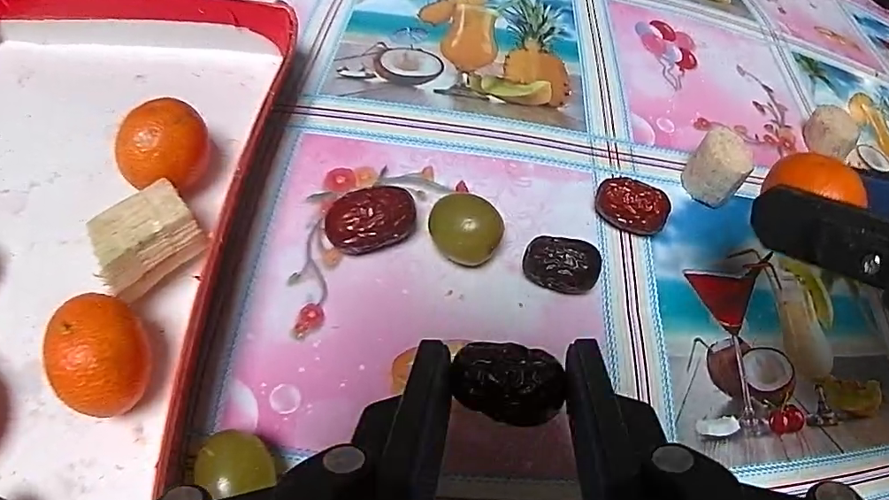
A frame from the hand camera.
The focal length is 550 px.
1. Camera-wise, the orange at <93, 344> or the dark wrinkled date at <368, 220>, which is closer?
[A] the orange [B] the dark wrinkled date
[A] the orange
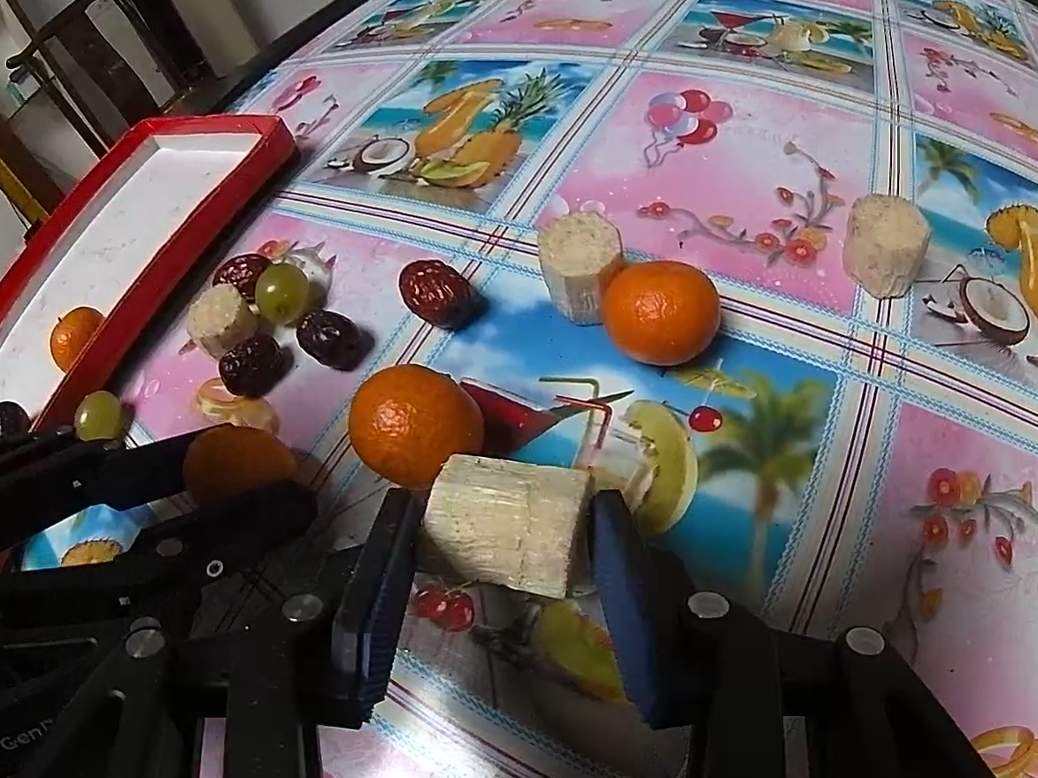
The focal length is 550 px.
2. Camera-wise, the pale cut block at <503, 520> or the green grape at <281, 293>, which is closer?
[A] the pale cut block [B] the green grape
[A] the pale cut block
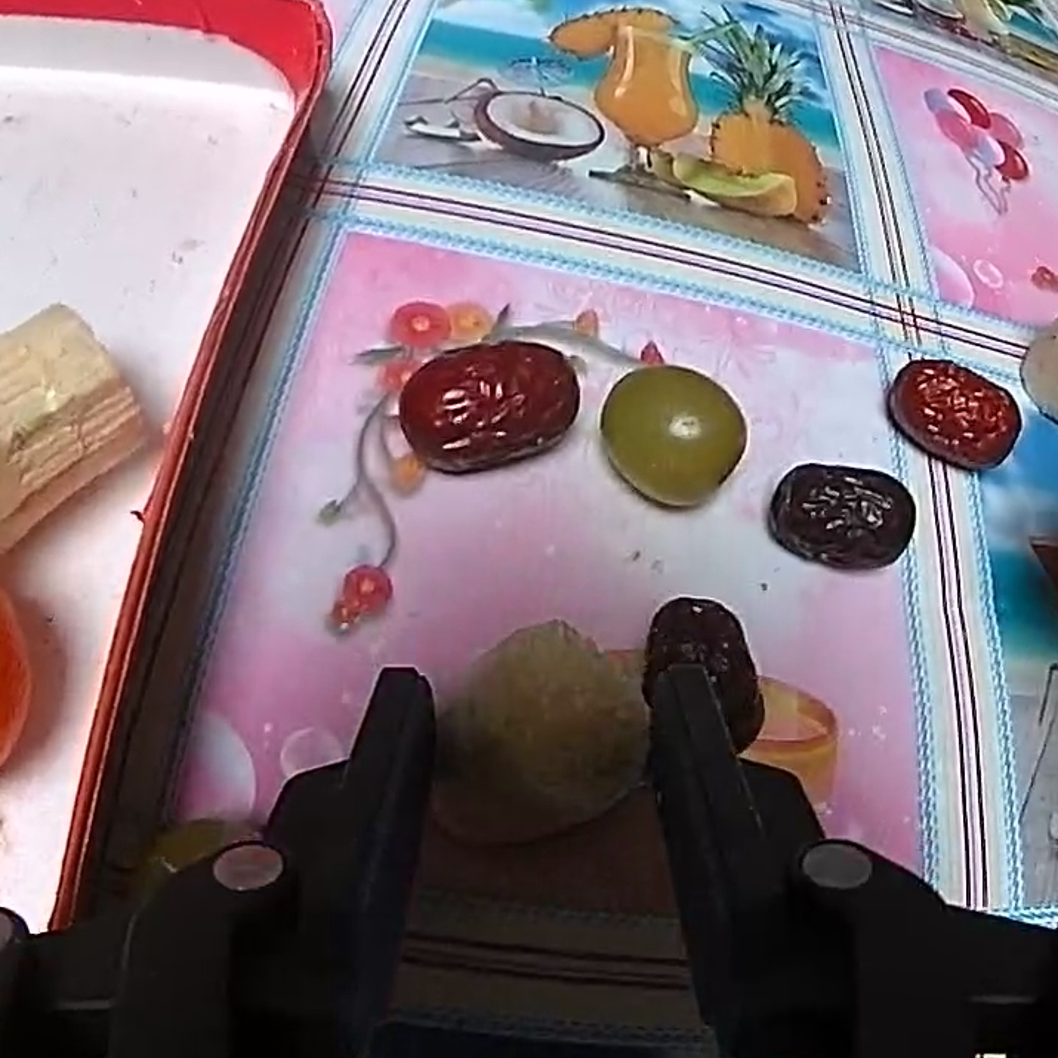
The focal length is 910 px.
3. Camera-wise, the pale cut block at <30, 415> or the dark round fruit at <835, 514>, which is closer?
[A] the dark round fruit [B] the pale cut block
[B] the pale cut block
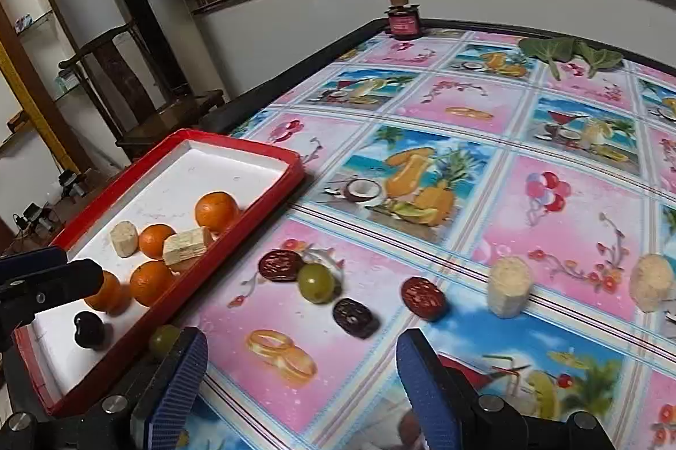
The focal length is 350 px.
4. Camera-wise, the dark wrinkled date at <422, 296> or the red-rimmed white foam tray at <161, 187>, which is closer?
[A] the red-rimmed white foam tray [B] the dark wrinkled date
[B] the dark wrinkled date
